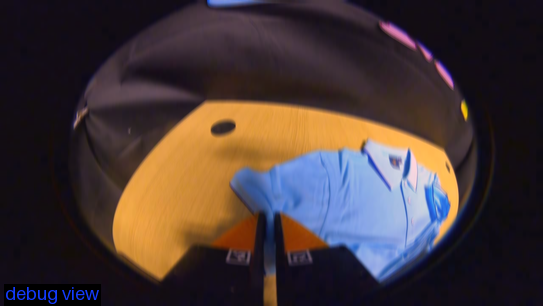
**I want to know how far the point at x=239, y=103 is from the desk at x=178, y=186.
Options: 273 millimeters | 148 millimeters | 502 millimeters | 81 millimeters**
273 millimeters

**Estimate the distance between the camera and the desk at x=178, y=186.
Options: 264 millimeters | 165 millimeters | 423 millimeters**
165 millimeters

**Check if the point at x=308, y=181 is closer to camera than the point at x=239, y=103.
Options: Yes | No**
Yes

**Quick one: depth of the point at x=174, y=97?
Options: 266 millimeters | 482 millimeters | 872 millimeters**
266 millimeters

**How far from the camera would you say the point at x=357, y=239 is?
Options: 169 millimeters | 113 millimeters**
113 millimeters

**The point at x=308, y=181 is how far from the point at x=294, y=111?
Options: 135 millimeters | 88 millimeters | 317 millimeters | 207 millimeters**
207 millimeters

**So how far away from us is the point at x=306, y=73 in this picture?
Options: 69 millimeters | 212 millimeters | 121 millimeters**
212 millimeters

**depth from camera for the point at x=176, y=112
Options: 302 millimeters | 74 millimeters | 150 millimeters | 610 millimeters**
302 millimeters

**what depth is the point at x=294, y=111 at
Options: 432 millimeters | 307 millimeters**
307 millimeters

